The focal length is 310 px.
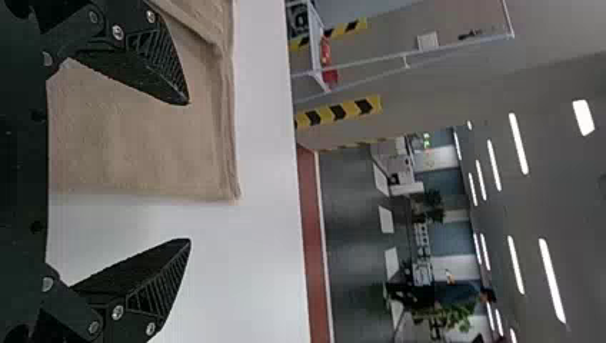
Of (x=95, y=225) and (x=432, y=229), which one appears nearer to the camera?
(x=95, y=225)

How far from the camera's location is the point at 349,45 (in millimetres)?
2265

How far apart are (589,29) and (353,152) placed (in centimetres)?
353.1

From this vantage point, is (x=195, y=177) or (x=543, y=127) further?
(x=543, y=127)

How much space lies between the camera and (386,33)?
7.133 ft

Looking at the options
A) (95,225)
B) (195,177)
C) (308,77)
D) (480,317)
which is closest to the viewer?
(95,225)

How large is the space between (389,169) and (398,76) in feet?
22.08

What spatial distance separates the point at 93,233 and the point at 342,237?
365.7 cm

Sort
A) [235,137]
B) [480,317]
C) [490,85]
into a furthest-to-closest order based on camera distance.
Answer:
[480,317] > [490,85] > [235,137]

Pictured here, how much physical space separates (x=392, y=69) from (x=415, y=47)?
200mm

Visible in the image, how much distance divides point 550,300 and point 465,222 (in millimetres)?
8983

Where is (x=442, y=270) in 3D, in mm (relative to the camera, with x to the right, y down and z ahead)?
(6086, 4552, 13954)

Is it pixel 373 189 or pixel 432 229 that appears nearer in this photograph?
pixel 373 189

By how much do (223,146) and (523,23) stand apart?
220.3 centimetres

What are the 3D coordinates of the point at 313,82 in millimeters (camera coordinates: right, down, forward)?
(45, -652, 2297)

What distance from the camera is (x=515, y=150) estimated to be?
6.01 meters

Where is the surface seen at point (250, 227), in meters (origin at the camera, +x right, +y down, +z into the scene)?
(-0.071, 0.073, 0.390)

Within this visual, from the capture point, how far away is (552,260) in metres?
4.91

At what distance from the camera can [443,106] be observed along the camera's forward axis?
219.6cm

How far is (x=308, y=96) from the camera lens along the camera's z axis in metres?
2.27

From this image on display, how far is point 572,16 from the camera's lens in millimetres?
1746

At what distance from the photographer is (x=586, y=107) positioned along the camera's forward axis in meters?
3.19

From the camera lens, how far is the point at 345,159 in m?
4.46
